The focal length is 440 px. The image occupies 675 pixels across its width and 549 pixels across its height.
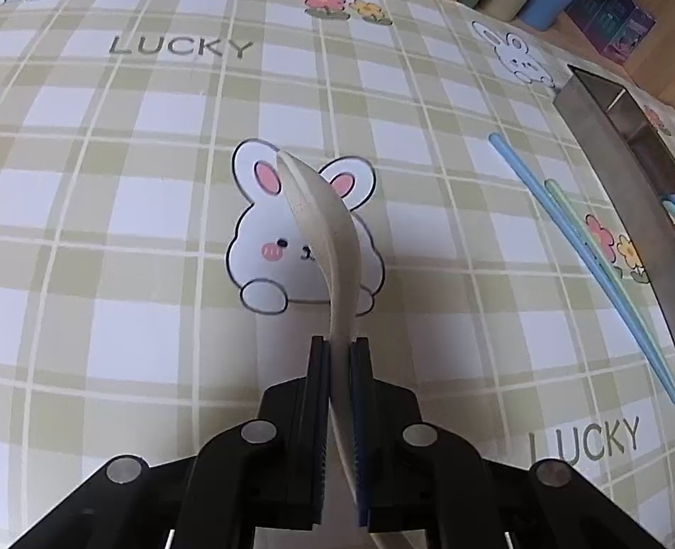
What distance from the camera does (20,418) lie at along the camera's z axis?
123 mm

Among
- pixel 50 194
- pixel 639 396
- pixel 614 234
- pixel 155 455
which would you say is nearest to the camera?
pixel 155 455

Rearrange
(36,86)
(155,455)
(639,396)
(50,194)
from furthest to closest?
(639,396)
(36,86)
(50,194)
(155,455)

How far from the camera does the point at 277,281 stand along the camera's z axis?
0.599 ft

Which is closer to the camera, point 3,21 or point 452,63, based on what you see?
point 3,21

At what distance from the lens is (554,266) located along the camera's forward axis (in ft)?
0.780

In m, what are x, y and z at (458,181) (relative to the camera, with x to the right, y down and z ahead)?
(0.071, -0.054, 0.246)

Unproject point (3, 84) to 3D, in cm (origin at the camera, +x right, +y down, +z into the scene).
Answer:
(-19.8, -10.6, 18.2)

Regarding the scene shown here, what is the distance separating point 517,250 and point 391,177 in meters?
0.084

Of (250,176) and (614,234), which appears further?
(614,234)

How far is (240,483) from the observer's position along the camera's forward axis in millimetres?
69

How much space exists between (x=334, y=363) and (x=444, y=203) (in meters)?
0.141

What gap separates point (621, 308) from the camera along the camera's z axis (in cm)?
23.9

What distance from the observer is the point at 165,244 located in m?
0.174

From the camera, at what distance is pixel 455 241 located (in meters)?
0.222

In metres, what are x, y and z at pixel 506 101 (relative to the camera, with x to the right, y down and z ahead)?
(0.136, -0.136, 0.311)

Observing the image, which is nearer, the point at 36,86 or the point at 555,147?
the point at 36,86

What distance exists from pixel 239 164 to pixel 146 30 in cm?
13.4

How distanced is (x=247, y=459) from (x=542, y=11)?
24.79 inches

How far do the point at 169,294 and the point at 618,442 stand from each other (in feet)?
0.788

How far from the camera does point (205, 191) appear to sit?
7.55 inches

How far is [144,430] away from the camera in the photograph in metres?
0.139

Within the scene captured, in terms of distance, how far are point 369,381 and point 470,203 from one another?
167mm
